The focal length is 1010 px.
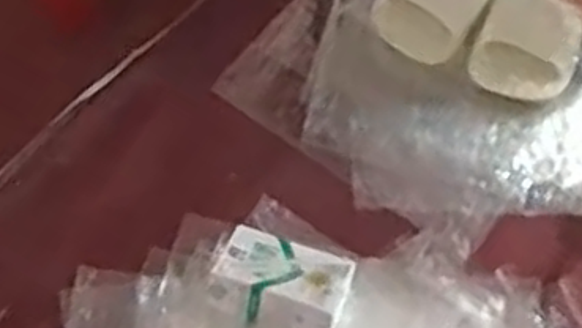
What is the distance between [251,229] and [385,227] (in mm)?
125

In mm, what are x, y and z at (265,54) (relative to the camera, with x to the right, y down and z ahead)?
(-24, -105, 971)

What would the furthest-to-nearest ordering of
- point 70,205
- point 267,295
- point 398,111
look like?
point 398,111 > point 70,205 > point 267,295

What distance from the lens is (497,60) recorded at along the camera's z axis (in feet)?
3.17

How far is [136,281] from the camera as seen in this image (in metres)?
0.85

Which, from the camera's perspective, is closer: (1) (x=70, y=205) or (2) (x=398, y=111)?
(1) (x=70, y=205)

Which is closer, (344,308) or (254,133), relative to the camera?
(344,308)

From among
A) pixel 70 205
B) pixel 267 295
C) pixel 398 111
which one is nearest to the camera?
pixel 267 295

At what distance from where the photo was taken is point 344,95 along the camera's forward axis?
96.6cm

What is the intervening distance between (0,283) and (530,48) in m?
0.53

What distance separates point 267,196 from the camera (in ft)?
2.88

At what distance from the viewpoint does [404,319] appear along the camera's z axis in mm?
793

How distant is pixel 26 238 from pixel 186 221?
136 millimetres

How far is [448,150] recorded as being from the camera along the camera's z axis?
0.95m

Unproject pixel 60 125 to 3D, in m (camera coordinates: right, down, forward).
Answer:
(-0.206, -0.034, 0.905)

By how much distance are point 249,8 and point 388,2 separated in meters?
0.14

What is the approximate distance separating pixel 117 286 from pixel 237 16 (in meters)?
0.30

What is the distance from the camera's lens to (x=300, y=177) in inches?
35.48

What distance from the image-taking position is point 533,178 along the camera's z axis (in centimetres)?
93.6

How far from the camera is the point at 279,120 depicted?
3.085ft

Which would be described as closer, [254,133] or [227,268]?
[227,268]

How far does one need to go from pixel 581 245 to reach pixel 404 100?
214 mm

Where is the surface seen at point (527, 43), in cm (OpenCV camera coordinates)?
(22.8, -11.6, 97.4)
